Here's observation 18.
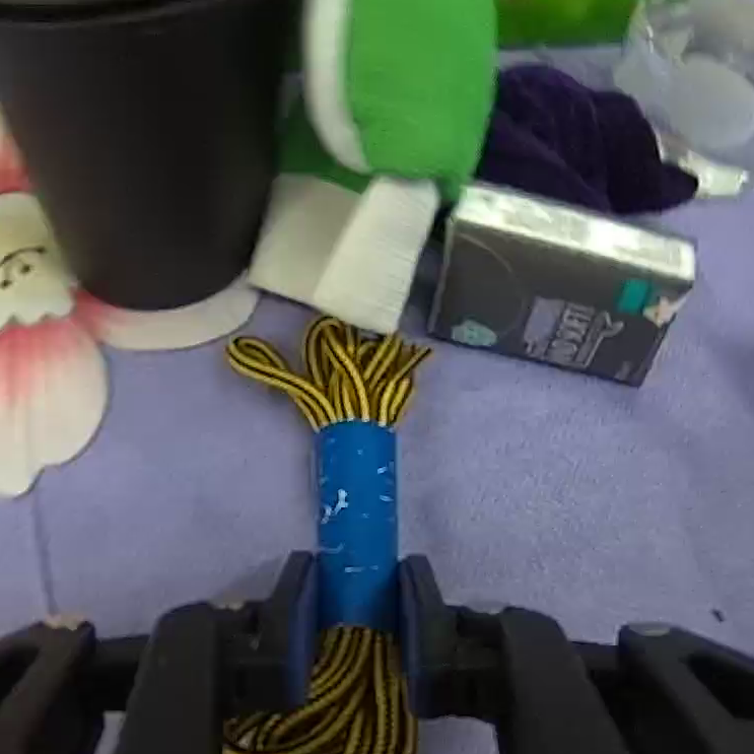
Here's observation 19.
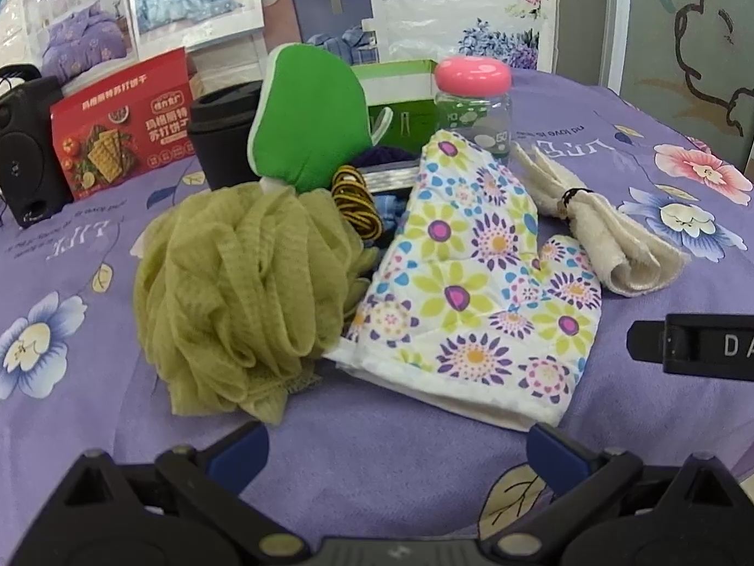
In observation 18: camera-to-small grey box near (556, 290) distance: 18.8 centimeters.
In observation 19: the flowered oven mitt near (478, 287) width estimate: 12.2 centimeters.
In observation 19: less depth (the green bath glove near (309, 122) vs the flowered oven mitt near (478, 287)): The flowered oven mitt.
